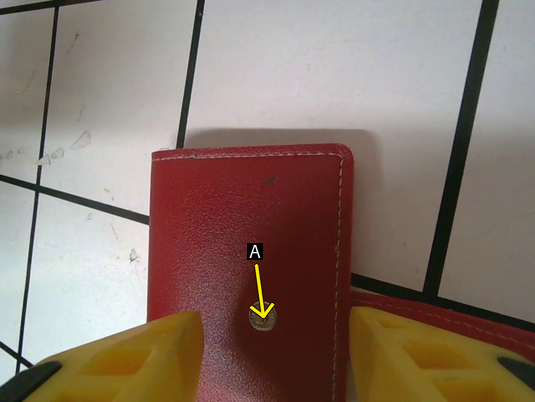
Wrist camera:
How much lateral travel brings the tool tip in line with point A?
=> 0.3 cm left
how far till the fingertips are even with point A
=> Roughly 0.7 cm
